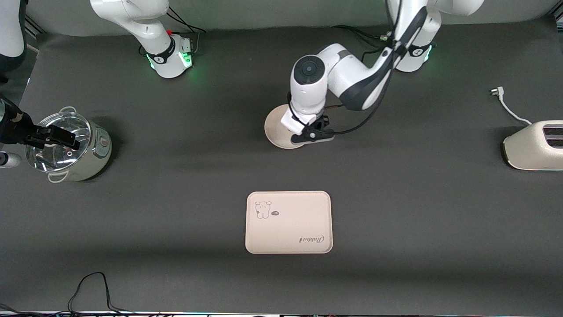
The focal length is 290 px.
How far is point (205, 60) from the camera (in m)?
1.291
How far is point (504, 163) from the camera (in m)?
1.063
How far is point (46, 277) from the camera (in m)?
0.999
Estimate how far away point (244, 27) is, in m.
1.347
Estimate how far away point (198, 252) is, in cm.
100.3
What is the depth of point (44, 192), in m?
1.115
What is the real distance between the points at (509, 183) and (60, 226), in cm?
164.9
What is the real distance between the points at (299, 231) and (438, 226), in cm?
48.1
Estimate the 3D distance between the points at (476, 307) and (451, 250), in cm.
17.6
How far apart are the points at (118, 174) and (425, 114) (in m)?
1.236
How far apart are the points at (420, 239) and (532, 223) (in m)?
0.387
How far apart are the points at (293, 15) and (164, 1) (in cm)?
56.7
